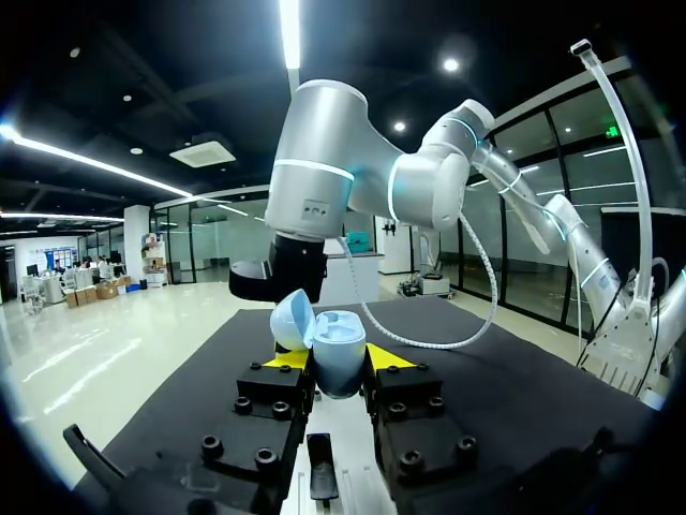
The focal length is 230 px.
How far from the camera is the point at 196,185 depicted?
4.384 meters

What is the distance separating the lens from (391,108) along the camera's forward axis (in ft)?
8.463

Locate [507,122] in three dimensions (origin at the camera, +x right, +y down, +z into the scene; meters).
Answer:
(1.956, -1.677, 1.821)

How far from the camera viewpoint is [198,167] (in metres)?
3.600

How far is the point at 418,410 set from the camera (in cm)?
6.4

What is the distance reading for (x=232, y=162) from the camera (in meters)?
3.747

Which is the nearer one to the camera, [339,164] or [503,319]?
[339,164]

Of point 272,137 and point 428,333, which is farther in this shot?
point 272,137

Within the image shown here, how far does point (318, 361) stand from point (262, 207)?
5284 mm

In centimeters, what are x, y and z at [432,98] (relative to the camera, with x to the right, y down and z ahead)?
(113.0, -213.4, 223.3)

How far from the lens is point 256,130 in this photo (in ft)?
9.325

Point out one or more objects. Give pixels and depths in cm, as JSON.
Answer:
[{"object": "case", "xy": [340, 365], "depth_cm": 9.6}]

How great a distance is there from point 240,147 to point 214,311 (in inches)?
107.03

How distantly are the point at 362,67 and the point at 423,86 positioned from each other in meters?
0.809

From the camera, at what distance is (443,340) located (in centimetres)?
41.5

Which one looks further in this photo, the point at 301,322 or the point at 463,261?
the point at 463,261

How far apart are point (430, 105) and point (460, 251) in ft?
7.633

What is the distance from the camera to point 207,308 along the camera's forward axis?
9.347 feet
